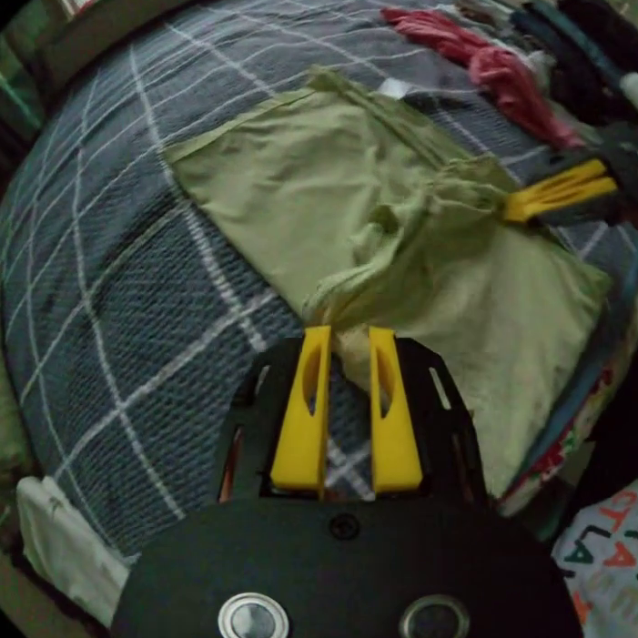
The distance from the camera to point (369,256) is 23.2 centimetres.
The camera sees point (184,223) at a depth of 28.4 centimetres.
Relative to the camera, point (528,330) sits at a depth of 21.0 centimetres.
